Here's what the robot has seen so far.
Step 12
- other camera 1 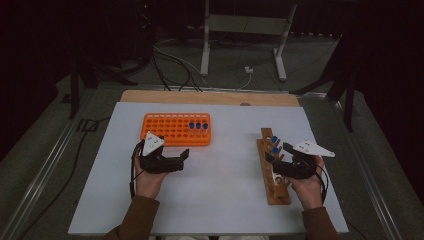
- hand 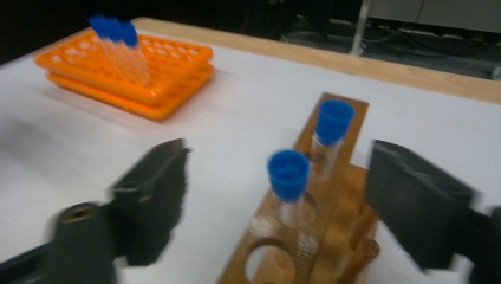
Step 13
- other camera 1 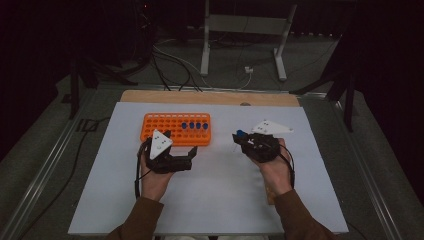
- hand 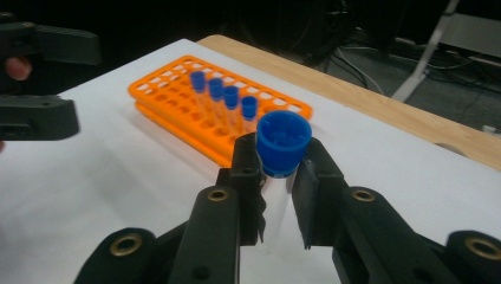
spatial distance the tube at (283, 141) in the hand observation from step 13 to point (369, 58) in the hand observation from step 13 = 196.0 centimeters
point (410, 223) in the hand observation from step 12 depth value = 7.2 centimeters
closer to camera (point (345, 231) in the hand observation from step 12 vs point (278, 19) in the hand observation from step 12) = Point (345, 231) in the hand observation from step 12
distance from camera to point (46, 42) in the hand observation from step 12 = 101.1 centimeters
